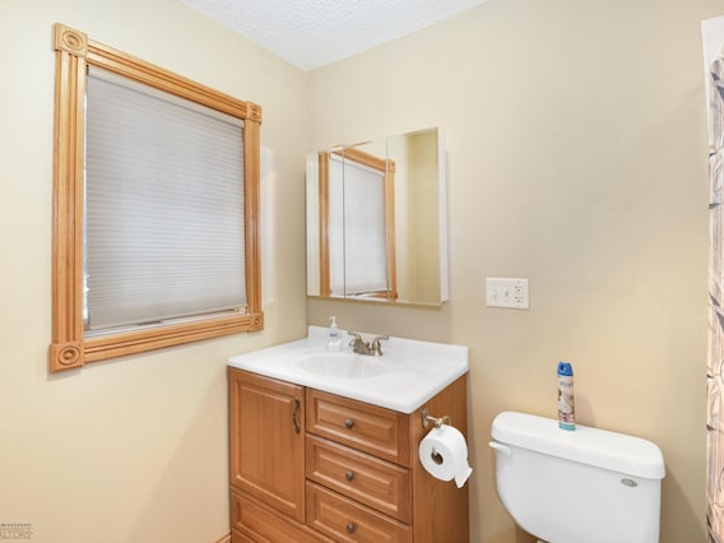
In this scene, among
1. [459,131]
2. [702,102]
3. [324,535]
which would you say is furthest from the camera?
[459,131]

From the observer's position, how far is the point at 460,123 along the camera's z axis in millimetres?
1551

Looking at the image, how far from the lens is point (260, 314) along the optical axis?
1783 millimetres

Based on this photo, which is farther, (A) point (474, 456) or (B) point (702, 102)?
(A) point (474, 456)

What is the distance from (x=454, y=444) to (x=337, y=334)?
2.86ft

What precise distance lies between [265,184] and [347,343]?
93cm

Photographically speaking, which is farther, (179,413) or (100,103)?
(179,413)

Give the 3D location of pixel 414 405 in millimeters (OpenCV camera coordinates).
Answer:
(169, 429, 1132)

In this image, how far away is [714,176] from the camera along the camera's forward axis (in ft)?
2.92

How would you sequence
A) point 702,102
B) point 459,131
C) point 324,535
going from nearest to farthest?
point 702,102
point 324,535
point 459,131

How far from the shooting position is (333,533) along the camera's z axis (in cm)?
129

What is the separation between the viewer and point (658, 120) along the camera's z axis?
3.86 ft

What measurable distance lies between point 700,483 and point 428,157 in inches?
58.7

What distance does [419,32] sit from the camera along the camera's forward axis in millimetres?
1652

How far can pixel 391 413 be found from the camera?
1158 mm

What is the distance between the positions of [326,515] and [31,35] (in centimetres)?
187

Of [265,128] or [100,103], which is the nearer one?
[100,103]

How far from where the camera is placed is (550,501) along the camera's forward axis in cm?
118

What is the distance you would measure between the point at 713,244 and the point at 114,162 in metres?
1.85

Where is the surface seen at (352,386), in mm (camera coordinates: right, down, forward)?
(-34, 410, 1260)

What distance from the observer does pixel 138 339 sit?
4.41 ft

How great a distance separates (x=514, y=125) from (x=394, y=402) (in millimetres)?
1166

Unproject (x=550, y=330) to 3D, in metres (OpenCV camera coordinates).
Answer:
(0.73, 0.23, 1.37)
